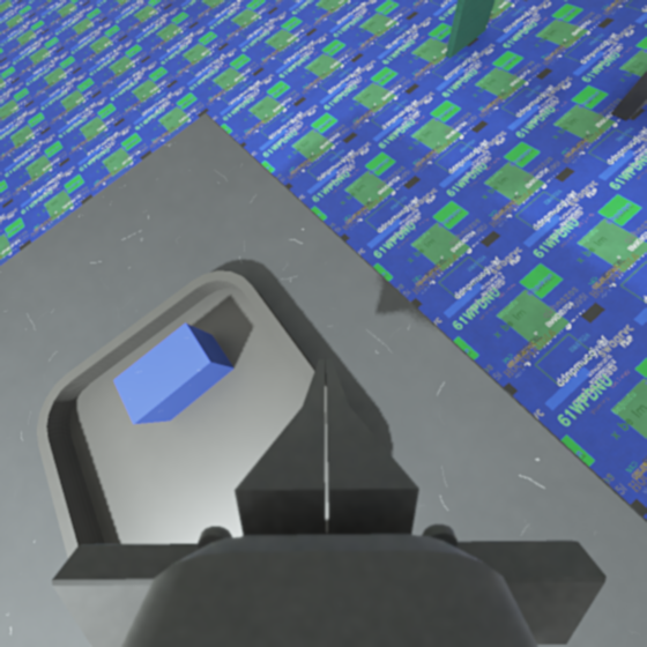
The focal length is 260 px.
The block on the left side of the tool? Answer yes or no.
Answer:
yes
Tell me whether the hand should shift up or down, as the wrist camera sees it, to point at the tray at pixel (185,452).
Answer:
down
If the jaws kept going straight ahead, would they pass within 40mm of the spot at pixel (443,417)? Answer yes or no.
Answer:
no
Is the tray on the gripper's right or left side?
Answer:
left
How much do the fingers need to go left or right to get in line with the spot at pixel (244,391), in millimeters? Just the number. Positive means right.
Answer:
-56
